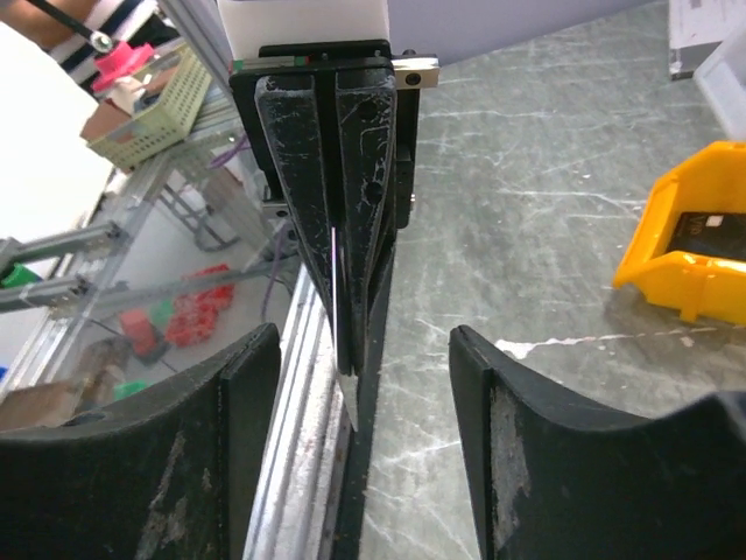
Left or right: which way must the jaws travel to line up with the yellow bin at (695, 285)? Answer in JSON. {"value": "right"}
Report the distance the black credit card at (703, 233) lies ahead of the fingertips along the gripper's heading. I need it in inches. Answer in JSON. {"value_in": 7.4}
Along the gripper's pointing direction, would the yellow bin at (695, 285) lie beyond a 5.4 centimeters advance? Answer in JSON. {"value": true}
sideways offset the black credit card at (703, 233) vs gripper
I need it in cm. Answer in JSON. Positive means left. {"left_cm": -27.3}
